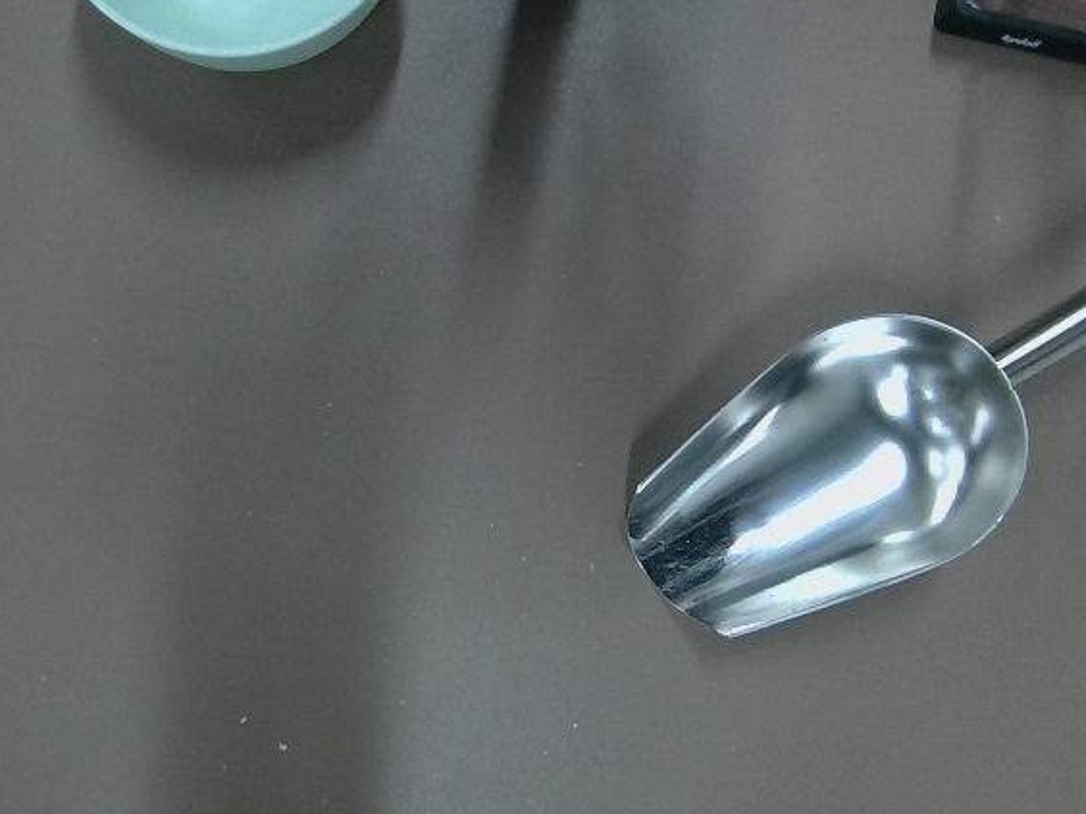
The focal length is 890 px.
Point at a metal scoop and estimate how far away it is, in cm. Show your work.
Position in the image: (836, 470)
Edge pixels: (631, 543), (1018, 397)
Span in the image = sqrt((1018 - 631)^2 + (543 - 397)^2) = 414 px
Physical span ≈ 15.0 cm
Depth = focal length * physical span / span in the image = 890 * 15.0 / 414 = 32.2 cm
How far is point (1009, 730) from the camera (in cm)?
36.2
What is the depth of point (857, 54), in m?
0.375
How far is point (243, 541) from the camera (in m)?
0.361
